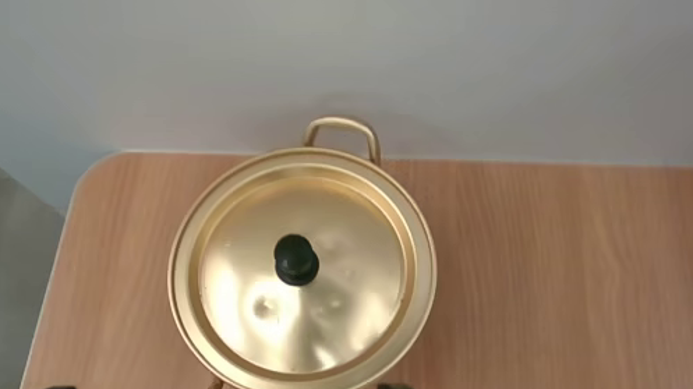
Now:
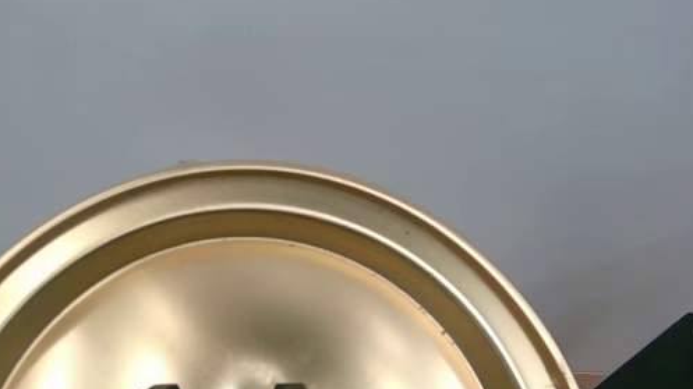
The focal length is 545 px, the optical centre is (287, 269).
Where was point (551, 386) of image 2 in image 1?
moved
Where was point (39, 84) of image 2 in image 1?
out of view
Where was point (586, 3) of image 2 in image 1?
out of view
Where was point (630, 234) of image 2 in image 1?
out of view
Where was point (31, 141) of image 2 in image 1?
out of view
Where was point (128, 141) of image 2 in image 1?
out of view
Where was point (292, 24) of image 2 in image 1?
out of view
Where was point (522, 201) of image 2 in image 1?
out of view
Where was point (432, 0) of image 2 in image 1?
out of view
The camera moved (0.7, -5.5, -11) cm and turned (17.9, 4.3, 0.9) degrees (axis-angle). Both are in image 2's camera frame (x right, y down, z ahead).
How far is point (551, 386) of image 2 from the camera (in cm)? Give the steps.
Same point in image 1: it moved, so can't triangulate
Depth by eye ≈ 12.7 cm
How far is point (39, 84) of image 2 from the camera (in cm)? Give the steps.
Same point in image 1: out of view, so can't triangulate
Depth by eye ≈ 31.0 cm
